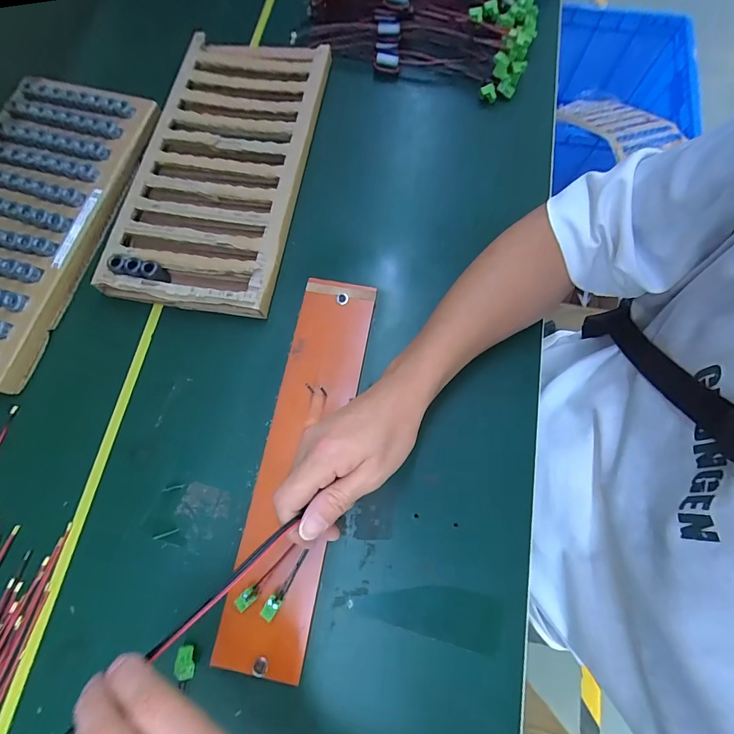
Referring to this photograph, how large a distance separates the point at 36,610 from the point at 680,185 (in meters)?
0.590

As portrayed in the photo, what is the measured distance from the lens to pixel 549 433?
400 millimetres

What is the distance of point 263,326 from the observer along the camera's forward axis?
15.90 inches

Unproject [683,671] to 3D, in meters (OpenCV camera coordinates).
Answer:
(0.164, 0.157, 0.201)

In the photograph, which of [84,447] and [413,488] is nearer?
[413,488]

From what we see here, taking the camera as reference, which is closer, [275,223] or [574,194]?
[574,194]

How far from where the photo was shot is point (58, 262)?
0.400m

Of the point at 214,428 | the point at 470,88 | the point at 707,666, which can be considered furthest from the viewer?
the point at 470,88

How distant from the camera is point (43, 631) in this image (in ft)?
1.056

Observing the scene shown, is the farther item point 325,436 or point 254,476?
point 254,476

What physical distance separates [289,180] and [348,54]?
0.196 m

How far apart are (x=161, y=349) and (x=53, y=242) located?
0.165 metres

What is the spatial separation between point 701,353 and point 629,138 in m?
0.762

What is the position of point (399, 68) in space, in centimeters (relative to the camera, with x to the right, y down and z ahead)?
(4.1, -37.6, 49.0)

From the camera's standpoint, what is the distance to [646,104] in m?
0.948

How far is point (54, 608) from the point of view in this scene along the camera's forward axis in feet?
1.070

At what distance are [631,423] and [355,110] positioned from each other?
47.3cm

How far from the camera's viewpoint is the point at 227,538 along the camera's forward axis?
33.9 centimetres

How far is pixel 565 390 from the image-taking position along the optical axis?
0.399 meters

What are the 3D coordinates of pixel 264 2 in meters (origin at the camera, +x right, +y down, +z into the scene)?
(-0.161, -0.573, 0.611)

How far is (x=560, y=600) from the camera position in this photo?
35.1 centimetres

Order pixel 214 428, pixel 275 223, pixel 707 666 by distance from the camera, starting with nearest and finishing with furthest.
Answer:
pixel 707 666
pixel 214 428
pixel 275 223

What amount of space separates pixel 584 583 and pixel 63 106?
738 mm
